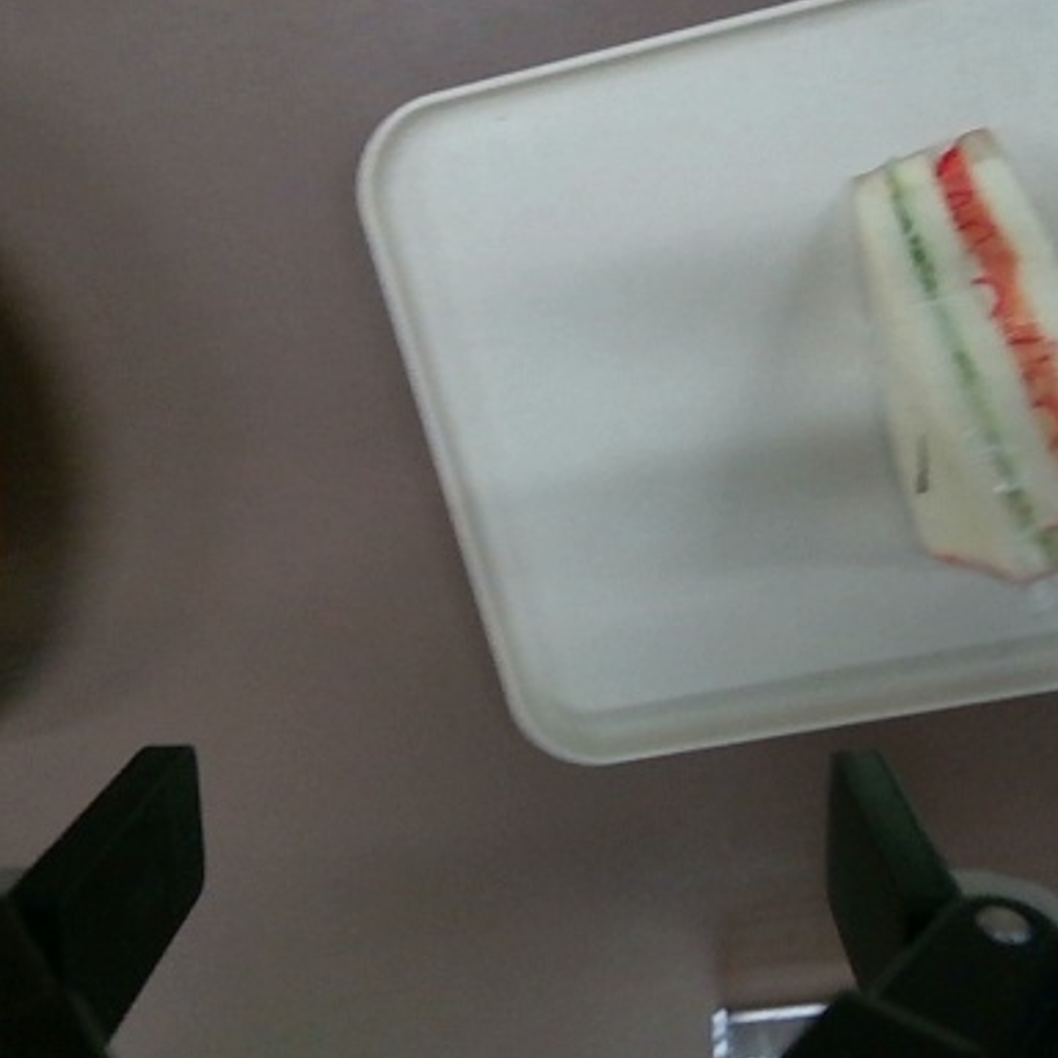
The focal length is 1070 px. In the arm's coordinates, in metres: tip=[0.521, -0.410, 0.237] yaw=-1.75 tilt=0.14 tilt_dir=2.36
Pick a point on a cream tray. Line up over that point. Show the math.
Cream tray: pixel (624, 436)
Where the gripper would land: (615, 382)
Gap right in the image ≈ 0.003 m
Gap up in the image ≈ -0.021 m
Image right, in the arm's axes = (cos(yaw), sin(yaw)) = (cos(-1.75), sin(-1.75)) = (-0.178, -0.984)
Image up, in the arm's axes = (-sin(yaw), cos(yaw)) = (0.984, -0.178)
Move = gap right × image right + gap up × image up = 0.003 × (-0.178, -0.984) + (-0.021) × (0.984, -0.178) = (-0.021, 0.001) m
Goal = tip + move = (0.521, -0.410) + (-0.021, 0.001) = (0.500, -0.409) m
Length of the move = √((-0.021)² + 0.001²) = 0.021 m
Lined up already (within 0.02 m)? 0.021 ≥ 0.02, so no
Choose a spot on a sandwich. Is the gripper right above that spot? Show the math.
Sandwich: pixel (996, 365)
Where the gripper would land: (615, 382)
Gap right in the image ≈ 0.116 m
Gap up in the image ≈ 0.023 m
Image right, in the arm's axes = (cos(yaw), sin(yaw)) = (cos(-1.75), sin(-1.75)) = (-0.178, -0.984)
Image up, in the arm's axes = (-sin(yaw), cos(yaw)) = (0.984, -0.178)
Move = gap right × image right + gap up × image up = 0.116 × (-0.178, -0.984) + 0.023 × (0.984, -0.178) = (0.002, -0.118) m
Goal = tip + move = (0.521, -0.410) + (0.002, -0.118) = (0.523, -0.528) m
Length of the move = √(0.002² + (-0.118)²) = 0.118 m
Lined up (within 0.02 m)? 0.118 ≥ 0.02, so no
